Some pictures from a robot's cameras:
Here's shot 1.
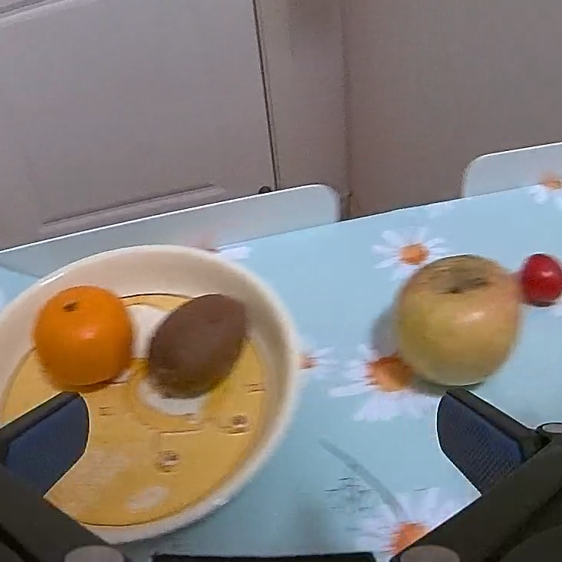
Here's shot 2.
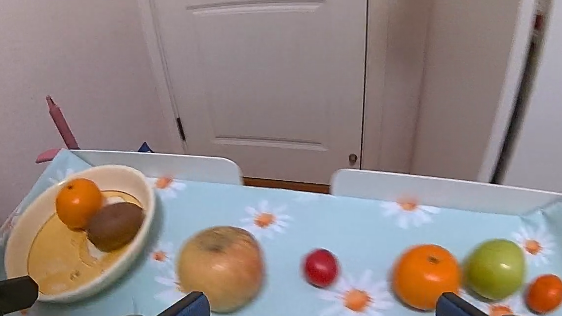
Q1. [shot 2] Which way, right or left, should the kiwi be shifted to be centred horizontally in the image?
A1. right

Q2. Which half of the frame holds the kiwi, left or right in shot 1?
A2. left

